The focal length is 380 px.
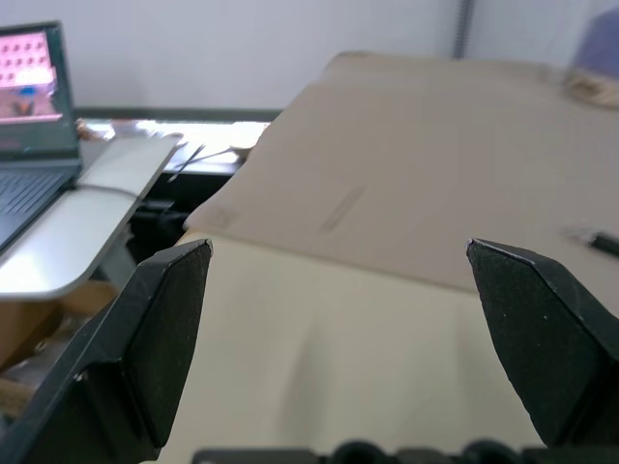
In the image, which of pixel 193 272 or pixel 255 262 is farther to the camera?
pixel 255 262

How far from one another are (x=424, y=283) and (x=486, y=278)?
0.127m

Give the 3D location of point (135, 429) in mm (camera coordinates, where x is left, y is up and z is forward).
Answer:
(30, -34, 65)

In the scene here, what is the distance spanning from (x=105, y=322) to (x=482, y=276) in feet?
0.277

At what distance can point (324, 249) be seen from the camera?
248 millimetres

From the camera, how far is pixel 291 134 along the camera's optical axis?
0.384 meters

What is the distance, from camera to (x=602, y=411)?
6.1 centimetres

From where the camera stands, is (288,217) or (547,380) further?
(288,217)

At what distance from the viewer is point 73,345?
0.199ft

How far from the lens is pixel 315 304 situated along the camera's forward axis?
8.42 inches

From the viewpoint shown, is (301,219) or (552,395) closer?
(552,395)

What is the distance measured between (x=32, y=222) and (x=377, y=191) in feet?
1.705

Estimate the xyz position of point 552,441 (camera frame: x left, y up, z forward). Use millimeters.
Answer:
(-46, -39, 70)

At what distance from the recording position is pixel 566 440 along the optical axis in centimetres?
6.7

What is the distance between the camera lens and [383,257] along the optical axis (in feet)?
0.781

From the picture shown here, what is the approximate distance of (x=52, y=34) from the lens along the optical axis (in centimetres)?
58.5

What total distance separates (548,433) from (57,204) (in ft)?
2.313
